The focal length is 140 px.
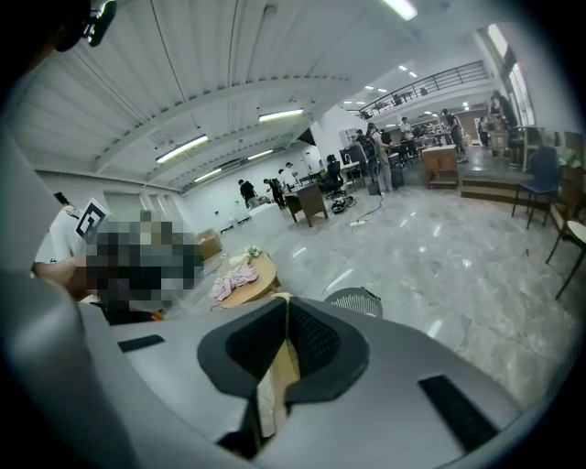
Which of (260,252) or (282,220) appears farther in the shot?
(282,220)

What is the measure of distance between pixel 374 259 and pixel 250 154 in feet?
17.307

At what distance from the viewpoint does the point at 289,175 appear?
14.230 feet

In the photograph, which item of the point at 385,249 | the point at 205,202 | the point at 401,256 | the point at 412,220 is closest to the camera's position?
the point at 401,256

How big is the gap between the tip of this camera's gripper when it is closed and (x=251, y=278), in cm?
92.5

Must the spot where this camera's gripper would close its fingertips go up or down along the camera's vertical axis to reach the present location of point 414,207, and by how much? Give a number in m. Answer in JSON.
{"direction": "up", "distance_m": 0.415}

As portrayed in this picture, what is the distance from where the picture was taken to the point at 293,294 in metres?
1.317

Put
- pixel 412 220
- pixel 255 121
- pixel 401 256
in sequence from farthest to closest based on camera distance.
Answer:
pixel 255 121, pixel 412 220, pixel 401 256

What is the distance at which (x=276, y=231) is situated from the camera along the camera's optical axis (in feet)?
11.198

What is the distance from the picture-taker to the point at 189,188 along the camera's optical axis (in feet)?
15.641

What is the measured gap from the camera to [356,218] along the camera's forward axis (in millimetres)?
2235

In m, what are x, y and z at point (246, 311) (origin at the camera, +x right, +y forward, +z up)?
(-0.028, 0.081, -0.053)

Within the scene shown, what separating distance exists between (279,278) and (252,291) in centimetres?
81.0

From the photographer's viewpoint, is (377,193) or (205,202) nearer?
(377,193)

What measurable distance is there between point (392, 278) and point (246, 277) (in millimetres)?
1172

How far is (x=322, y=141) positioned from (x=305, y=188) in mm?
3045

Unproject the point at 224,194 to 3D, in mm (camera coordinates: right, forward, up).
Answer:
(-2551, 5063, 1420)

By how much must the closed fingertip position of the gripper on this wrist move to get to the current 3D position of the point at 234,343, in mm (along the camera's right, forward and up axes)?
(-21, -51, -4)

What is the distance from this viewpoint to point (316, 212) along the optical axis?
8.706 ft

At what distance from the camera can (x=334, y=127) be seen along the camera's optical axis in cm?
420.8

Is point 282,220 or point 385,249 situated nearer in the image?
point 385,249

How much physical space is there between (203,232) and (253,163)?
123.21 inches

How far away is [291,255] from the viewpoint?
204.9 cm

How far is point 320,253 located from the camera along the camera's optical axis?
5.849 feet

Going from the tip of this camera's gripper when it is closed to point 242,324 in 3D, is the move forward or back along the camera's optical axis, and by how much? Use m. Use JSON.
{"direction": "back", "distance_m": 0.042}

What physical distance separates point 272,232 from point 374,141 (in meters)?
3.070

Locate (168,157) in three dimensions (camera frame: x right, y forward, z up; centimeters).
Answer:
(-259.8, 220.7, 158.6)
